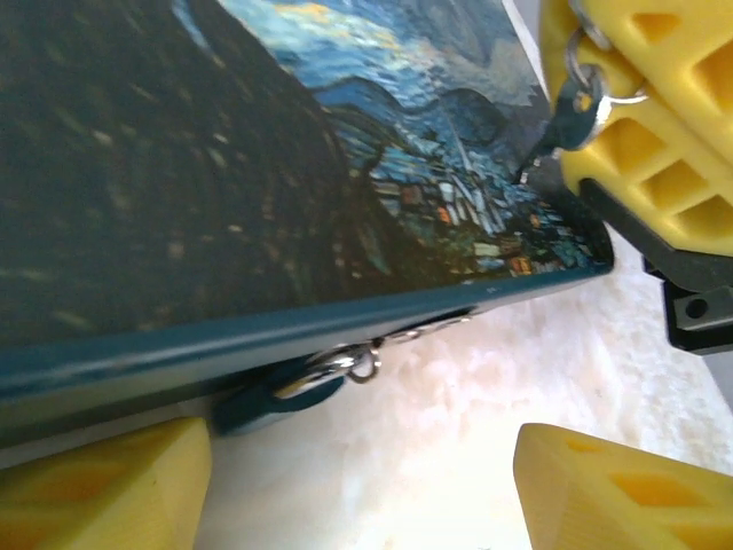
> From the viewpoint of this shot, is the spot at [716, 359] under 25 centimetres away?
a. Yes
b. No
b
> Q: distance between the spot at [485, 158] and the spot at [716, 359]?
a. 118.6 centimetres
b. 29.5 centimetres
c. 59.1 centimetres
c
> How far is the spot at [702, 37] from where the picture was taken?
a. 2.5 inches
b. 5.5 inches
a
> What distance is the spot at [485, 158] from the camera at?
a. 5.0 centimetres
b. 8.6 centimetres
b
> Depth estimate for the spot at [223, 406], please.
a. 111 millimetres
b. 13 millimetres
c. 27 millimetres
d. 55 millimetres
a
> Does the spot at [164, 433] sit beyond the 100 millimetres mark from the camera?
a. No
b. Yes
a
